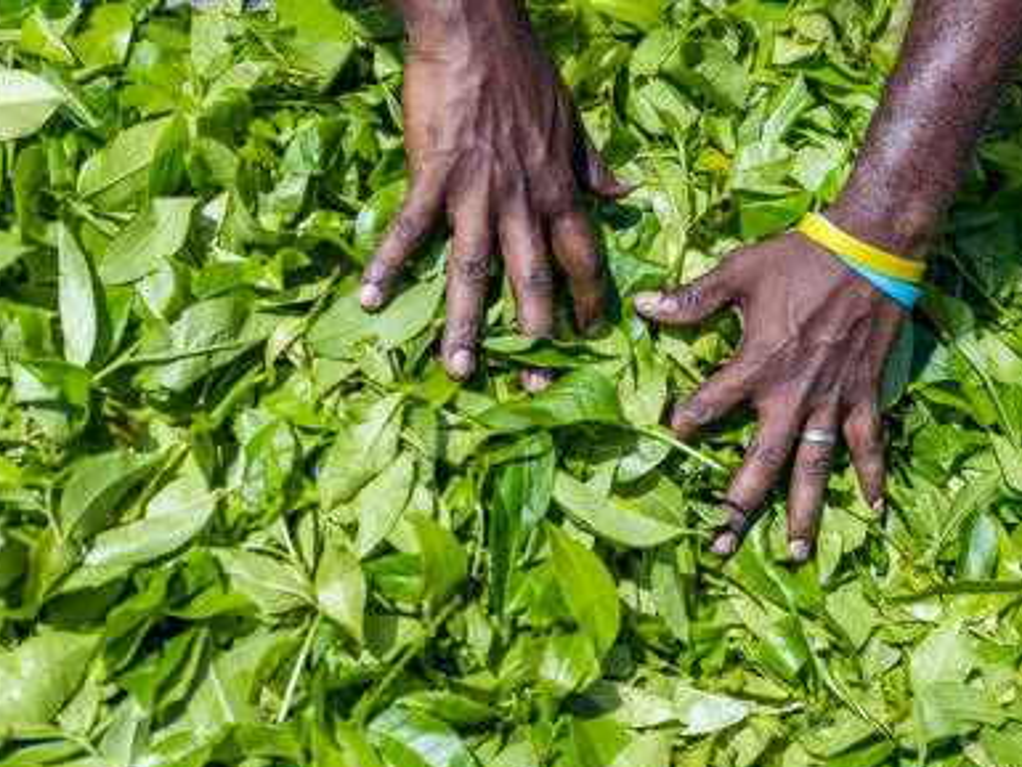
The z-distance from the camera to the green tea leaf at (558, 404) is 745 mm.
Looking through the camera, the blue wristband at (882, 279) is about 812 mm away.
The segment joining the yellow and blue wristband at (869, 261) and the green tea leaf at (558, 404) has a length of 188 mm.
